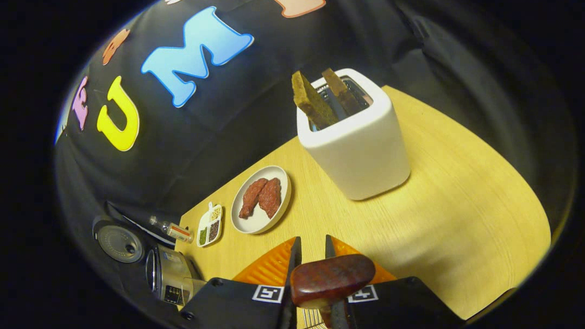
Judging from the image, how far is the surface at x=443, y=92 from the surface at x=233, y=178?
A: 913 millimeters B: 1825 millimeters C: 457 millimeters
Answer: A
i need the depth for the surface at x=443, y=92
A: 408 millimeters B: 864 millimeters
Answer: A
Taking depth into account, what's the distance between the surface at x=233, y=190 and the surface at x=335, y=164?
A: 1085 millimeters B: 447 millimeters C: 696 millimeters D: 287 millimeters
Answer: B
